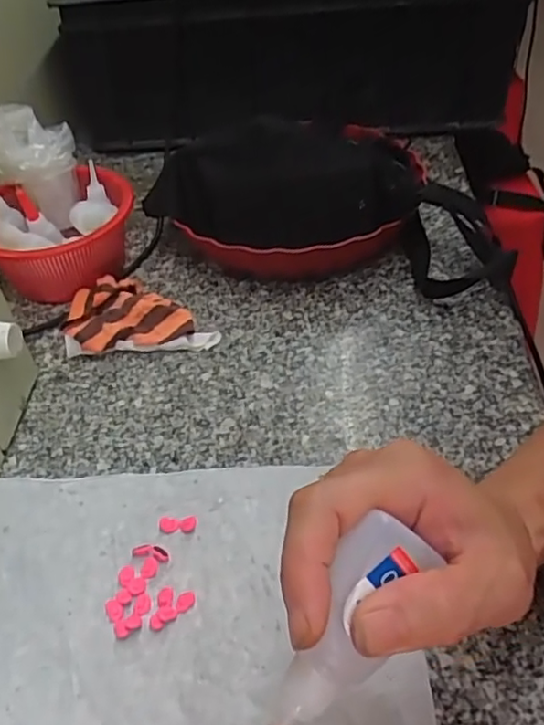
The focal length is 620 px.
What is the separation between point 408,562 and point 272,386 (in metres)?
0.299

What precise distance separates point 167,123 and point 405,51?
11.44 inches

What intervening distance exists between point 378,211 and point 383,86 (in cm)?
21.9

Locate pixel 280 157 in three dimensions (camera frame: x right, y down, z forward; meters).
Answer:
(0.007, -0.187, 0.575)

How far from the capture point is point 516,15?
72.1 centimetres

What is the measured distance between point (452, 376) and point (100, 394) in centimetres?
27.6

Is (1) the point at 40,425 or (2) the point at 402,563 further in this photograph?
(1) the point at 40,425

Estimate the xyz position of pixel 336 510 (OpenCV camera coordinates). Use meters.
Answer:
(0.020, 0.047, 0.192)

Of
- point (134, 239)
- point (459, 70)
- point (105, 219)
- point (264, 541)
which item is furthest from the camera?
point (459, 70)

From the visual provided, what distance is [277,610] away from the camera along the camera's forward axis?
0.351m

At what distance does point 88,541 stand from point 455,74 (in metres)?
0.648

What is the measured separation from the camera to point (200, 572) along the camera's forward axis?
37.3 cm

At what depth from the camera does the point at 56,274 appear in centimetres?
53.8

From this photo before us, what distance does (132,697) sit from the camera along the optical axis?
1.053 ft

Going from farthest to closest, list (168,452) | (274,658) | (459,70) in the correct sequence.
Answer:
(459,70)
(168,452)
(274,658)

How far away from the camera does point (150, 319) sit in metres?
0.516

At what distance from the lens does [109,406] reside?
47.8 cm

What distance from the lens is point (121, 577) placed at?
0.368 m

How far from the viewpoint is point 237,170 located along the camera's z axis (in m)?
0.558

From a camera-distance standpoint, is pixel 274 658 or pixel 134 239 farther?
pixel 134 239

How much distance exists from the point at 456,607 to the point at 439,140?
687 millimetres

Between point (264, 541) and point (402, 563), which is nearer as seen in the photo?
point (402, 563)

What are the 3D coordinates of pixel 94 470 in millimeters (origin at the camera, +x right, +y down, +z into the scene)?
(-127, 78, 433)
